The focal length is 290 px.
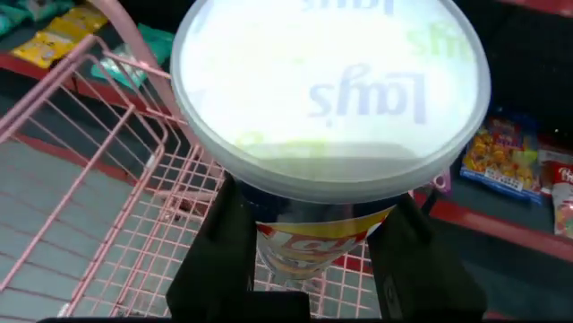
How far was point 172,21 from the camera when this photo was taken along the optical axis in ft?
2.53

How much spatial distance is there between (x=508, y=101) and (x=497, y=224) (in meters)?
0.31

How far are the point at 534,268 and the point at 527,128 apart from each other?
22.06 inches

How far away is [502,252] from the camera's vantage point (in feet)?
3.12

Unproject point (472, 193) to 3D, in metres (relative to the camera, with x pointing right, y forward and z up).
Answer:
(0.379, 0.592, -0.055)

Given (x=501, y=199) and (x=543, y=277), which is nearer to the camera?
(x=501, y=199)

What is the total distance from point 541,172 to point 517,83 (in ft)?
0.66

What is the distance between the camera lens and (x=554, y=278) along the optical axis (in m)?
0.93

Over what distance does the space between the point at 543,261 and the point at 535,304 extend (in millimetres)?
143

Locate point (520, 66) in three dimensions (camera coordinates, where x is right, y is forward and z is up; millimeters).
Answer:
(497, 614, 211)

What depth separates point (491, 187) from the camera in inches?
22.96

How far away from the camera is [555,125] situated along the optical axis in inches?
27.45

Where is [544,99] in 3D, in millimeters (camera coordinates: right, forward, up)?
(584, 655, 151)

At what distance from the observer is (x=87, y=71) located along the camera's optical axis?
68.8 cm

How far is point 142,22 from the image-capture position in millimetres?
798

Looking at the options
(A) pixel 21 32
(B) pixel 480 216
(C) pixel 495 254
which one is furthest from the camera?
(C) pixel 495 254

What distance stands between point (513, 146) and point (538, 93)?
14.3 centimetres

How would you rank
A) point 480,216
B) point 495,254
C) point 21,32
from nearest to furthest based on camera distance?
1. point 480,216
2. point 21,32
3. point 495,254

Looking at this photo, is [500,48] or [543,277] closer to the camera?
[500,48]

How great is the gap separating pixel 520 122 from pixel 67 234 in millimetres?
1326

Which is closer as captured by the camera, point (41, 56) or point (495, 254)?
point (41, 56)

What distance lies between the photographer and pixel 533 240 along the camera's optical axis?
0.57 m

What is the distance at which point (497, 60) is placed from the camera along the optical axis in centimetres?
61.6
